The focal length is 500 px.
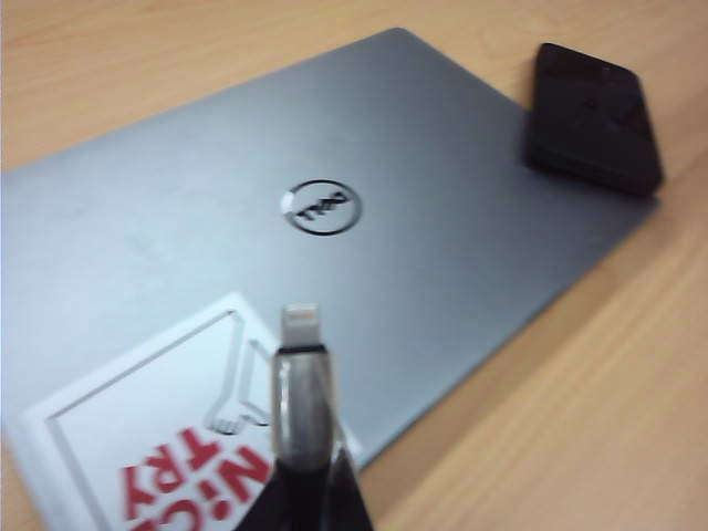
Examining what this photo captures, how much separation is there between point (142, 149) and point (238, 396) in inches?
6.16

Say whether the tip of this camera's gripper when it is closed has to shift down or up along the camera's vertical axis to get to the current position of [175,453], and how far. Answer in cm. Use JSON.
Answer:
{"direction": "down", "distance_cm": 3.0}

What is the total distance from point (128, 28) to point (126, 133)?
15.8 centimetres

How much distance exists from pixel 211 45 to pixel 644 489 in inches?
15.32

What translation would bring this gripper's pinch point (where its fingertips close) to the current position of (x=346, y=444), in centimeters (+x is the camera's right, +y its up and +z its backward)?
(0.3, -3.0, -9.7)

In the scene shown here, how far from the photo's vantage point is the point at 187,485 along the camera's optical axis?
0.585ft

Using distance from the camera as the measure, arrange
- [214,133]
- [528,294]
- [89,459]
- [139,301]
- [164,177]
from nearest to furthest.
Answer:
1. [89,459]
2. [139,301]
3. [528,294]
4. [164,177]
5. [214,133]

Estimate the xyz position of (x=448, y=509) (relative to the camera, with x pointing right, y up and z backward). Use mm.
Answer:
(34, -96, -200)

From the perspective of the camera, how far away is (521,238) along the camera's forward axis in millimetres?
265

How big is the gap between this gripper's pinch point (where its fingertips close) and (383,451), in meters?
0.108

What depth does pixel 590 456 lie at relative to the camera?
0.218m

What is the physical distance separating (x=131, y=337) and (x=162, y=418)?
39mm

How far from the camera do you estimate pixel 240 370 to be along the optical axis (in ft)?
0.675

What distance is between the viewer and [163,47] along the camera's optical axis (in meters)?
0.376

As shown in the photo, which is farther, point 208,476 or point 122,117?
point 122,117

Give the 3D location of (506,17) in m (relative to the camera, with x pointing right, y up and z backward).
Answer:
(0.127, 0.222, -0.449)

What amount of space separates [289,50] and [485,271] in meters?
0.248

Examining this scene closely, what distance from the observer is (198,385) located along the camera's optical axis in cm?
20.0

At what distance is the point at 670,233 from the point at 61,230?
0.334m

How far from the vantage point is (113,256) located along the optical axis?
23.3 centimetres

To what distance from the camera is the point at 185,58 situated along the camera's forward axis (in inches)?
14.53

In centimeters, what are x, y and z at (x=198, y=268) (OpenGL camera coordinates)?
(-7.6, -0.1, -23.3)

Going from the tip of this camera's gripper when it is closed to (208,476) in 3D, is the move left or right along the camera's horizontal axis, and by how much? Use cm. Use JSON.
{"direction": "left", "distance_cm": 4.6}

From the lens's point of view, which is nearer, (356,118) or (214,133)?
(214,133)

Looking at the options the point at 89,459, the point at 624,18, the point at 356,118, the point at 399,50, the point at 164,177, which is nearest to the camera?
the point at 89,459

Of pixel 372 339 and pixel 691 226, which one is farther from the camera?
pixel 691 226

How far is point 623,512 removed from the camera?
0.674ft
